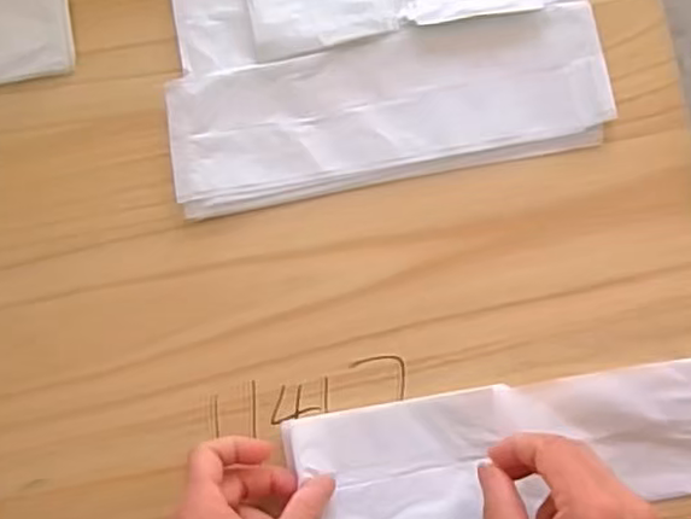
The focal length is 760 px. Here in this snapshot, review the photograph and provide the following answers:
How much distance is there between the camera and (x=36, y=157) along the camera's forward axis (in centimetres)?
48.1

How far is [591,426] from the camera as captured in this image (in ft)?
1.399

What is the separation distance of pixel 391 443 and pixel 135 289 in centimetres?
18.1

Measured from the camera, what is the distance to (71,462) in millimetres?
452

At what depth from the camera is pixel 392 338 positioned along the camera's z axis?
448 mm

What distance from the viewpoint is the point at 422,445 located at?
0.430 meters

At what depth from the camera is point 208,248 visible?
46.7 cm

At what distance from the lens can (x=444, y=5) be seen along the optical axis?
1.518 ft

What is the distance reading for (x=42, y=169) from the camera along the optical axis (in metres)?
0.481

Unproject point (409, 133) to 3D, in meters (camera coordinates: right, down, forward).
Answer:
(0.038, -0.075, 0.462)

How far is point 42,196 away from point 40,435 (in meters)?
0.149

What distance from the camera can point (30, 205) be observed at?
483 mm

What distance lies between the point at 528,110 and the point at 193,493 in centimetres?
28.9

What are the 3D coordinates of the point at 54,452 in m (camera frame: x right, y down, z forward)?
(-0.176, 0.117, 0.454)

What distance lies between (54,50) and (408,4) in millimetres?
224

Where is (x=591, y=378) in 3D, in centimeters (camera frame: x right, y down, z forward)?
(13.9, 6.8, 42.9)

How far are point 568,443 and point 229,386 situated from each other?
0.199 meters

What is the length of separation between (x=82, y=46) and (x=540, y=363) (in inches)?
13.61
